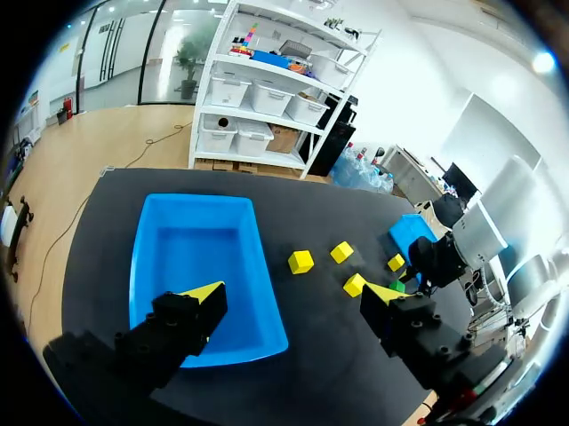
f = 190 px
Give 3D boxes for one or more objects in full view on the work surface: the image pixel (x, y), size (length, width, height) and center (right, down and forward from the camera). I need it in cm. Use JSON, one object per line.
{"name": "yellow cube", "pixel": [300, 262], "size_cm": [3.3, 3.1, 2.9], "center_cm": [2.6, 8.8, 31.7]}
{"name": "yellow cube", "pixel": [354, 287], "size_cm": [3.6, 3.0, 3.2], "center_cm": [12.9, 13.9, 32.0]}
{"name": "yellow cube", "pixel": [343, 250], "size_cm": [3.0, 2.8, 3.1], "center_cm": [11.5, 8.3, 36.7]}

